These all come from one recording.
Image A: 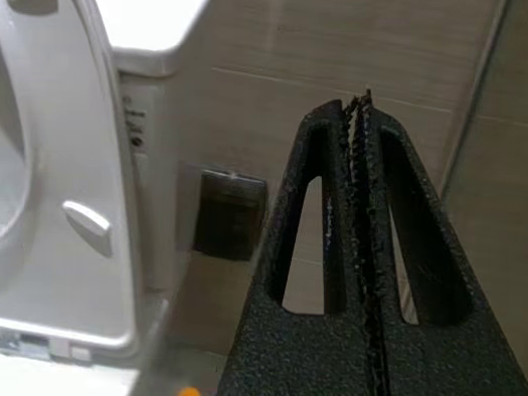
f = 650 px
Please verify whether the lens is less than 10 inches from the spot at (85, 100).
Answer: no
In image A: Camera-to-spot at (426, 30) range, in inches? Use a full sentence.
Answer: The camera sees the spot at (426, 30) at a depth of 28.3 inches.
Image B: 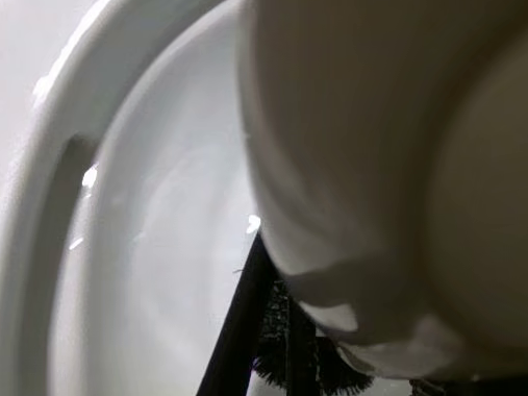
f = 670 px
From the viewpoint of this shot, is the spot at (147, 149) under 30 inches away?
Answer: yes
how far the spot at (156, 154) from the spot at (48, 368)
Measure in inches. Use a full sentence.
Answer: The 3D distance between the spot at (156, 154) and the spot at (48, 368) comes to 5.0 inches.
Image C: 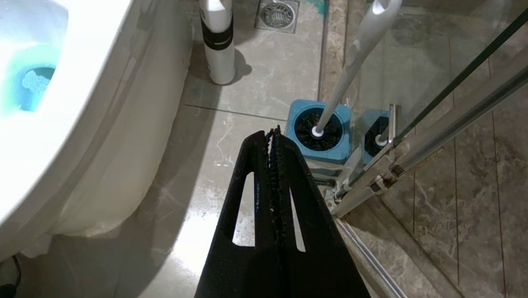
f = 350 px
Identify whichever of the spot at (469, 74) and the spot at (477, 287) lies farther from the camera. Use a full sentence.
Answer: Of the spot at (469, 74) and the spot at (477, 287), the one with the larger depth is the spot at (477, 287).
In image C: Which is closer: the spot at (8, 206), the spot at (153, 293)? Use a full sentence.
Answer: Comparing the spot at (8, 206) with the spot at (153, 293), the nearer to the camera is the spot at (8, 206).
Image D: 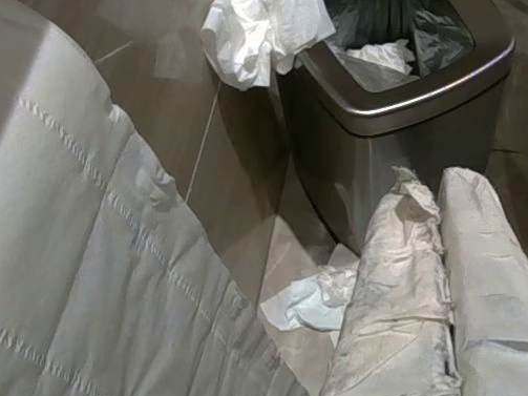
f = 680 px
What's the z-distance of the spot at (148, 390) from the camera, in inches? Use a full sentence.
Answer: The spot at (148, 390) is at a depth of 9.9 inches.
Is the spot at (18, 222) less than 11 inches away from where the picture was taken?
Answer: yes
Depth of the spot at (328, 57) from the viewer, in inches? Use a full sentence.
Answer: The spot at (328, 57) sits 23.3 inches from the camera.
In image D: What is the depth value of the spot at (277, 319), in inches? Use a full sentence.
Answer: From where the picture was taken, the spot at (277, 319) is about 30.8 inches away.
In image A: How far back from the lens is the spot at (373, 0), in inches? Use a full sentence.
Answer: Along the camera's viewing axis, the spot at (373, 0) is 27.9 inches out.
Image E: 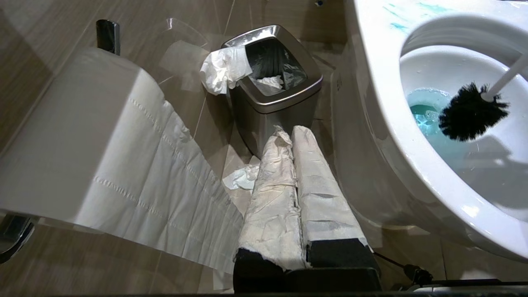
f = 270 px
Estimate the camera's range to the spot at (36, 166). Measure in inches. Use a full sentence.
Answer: The picture puts the spot at (36, 166) at a depth of 5.5 inches.
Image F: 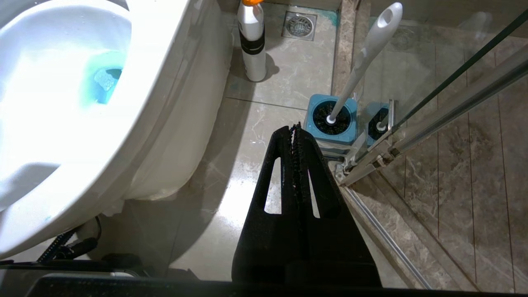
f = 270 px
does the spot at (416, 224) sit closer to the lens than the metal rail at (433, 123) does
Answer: no
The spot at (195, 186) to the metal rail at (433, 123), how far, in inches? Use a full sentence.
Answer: The straight-line distance between the spot at (195, 186) and the metal rail at (433, 123) is 21.7 inches.
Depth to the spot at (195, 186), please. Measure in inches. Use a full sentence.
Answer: The depth of the spot at (195, 186) is 26.8 inches.
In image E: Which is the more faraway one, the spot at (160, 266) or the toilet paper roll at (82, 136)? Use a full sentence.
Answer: Between the spot at (160, 266) and the toilet paper roll at (82, 136), the one lying at greater depth is the spot at (160, 266).
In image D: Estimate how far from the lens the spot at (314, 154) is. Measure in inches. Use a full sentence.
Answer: The camera is separated from the spot at (314, 154) by 26.0 inches.
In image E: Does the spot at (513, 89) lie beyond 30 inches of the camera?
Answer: no
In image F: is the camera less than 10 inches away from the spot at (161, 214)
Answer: no
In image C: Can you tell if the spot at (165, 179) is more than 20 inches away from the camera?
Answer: yes
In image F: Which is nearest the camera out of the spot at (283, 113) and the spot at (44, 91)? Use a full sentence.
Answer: Depth-wise, of the spot at (283, 113) and the spot at (44, 91), the nearer is the spot at (44, 91).
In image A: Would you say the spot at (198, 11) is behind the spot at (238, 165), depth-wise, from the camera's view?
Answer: no
